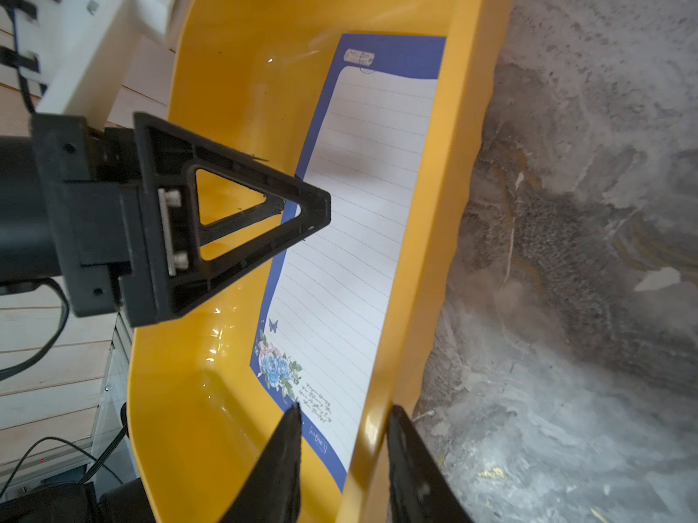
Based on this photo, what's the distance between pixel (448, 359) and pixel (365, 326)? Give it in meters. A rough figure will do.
0.05m
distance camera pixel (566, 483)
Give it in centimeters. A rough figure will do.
12cm
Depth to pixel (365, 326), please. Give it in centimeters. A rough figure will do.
18cm
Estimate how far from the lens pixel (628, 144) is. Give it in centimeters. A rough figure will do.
12cm
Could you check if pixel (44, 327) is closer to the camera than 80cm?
yes
